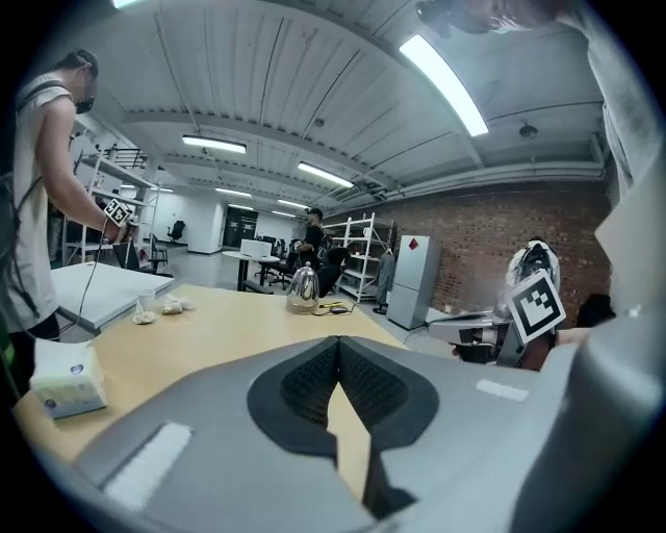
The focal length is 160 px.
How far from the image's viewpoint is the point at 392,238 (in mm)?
3297

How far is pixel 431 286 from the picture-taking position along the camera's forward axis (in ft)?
7.85

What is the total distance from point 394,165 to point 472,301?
2.73 metres

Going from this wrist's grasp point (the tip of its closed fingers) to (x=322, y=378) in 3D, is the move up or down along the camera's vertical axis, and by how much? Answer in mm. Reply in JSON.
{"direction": "down", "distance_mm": 21}

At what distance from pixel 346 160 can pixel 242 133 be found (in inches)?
75.16

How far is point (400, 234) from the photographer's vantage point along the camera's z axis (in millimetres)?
3216

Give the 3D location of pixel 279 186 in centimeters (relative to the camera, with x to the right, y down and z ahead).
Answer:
(-169.4, -226.9, 432.5)

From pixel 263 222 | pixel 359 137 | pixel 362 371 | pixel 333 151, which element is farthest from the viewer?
pixel 263 222

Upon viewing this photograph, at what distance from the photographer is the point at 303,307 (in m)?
0.69

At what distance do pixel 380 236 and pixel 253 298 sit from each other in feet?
10.82

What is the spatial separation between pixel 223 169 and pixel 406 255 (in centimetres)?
459.5

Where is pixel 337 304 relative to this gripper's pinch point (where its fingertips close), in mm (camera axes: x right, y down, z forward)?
(4, 190, 765)

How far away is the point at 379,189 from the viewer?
346.2cm

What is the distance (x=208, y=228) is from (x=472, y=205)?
7.18 m

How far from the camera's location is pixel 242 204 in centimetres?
464.6

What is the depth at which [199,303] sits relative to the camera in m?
0.53

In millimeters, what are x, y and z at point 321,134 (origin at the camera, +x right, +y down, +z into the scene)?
(-233, -2040, 2104)

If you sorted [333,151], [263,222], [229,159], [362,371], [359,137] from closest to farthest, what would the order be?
[362,371] < [359,137] < [333,151] < [229,159] < [263,222]

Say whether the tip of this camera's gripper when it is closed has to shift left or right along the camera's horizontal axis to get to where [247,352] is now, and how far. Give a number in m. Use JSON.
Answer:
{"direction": "left", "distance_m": 0.250}

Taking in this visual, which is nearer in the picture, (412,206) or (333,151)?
(333,151)

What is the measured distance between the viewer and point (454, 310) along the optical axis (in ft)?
6.99

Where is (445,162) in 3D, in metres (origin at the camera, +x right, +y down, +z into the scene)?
(1.892, -1.701, 2.095)

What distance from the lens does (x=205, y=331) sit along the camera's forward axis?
384mm

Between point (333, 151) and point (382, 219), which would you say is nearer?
point (333, 151)

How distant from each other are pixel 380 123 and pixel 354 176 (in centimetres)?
168.8

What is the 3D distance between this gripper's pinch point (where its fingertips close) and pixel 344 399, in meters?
0.30

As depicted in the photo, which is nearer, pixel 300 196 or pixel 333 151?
pixel 333 151
